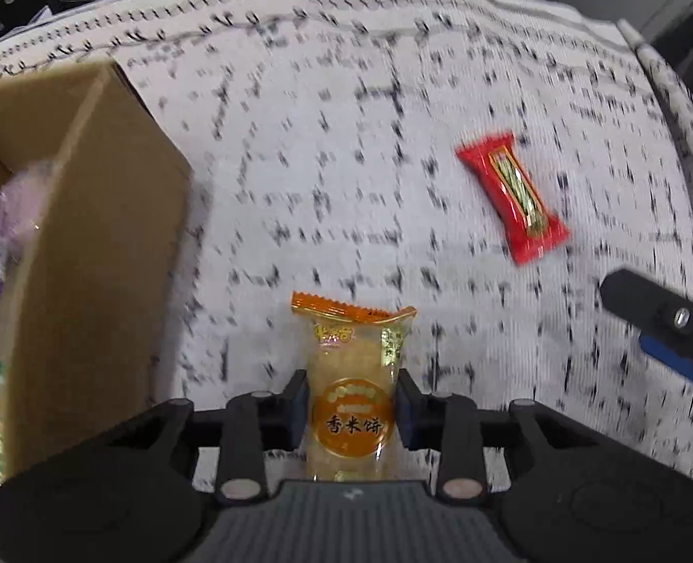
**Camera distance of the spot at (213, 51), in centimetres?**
20.3 centimetres

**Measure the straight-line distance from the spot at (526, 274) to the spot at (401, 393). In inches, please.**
4.4 inches

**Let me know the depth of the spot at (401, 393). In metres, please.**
0.121 metres

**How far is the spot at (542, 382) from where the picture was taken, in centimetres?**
18.0 centimetres

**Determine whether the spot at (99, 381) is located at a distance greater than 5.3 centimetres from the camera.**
yes

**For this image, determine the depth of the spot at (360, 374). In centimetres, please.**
12.9 centimetres

